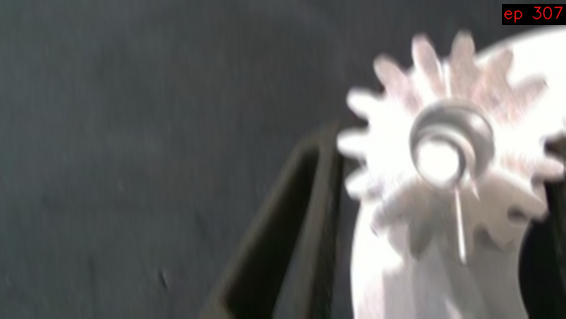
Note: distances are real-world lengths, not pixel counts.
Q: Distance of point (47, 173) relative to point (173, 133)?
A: Close to 3.8 centimetres.
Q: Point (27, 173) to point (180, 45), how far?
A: Somewhere around 5.8 centimetres.
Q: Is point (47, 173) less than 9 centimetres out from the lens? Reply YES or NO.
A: NO
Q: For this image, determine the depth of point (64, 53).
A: About 19.3 centimetres.
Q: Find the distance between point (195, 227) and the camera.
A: It's about 17.4 centimetres away.
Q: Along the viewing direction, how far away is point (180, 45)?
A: 18.5 centimetres.
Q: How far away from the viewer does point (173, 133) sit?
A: About 18.1 centimetres from the camera.
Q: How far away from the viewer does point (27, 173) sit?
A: Depth: 18.8 centimetres.
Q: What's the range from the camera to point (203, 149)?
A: Close to 17.8 centimetres.
